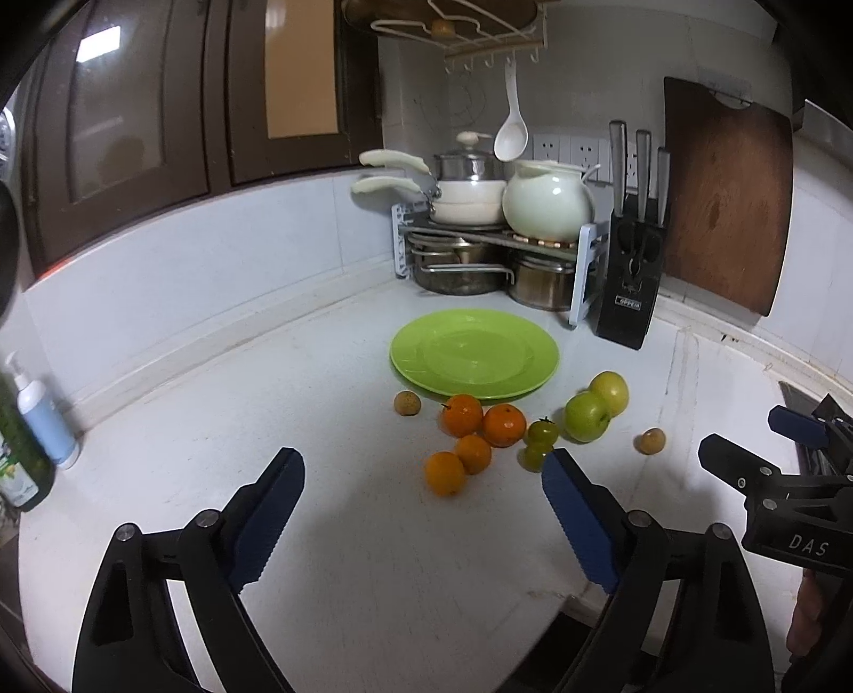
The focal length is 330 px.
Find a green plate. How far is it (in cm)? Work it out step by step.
Location: (487, 354)
Opposite edges: (391, 343), (558, 363)
Apparent size = √((558 − 391)² + (363 − 343)²) = 168 px
Actual size ≈ 21.9 cm
Distance from the camera = focal length × actual size / apparent size = 330 × 21.9 / 168 = 43.0 cm
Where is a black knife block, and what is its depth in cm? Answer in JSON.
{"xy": [635, 263], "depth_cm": 38.3}
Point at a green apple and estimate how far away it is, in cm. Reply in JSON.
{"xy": [587, 415], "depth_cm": 27.6}
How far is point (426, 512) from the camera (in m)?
0.248
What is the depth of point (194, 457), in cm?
29.1
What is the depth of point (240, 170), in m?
0.445
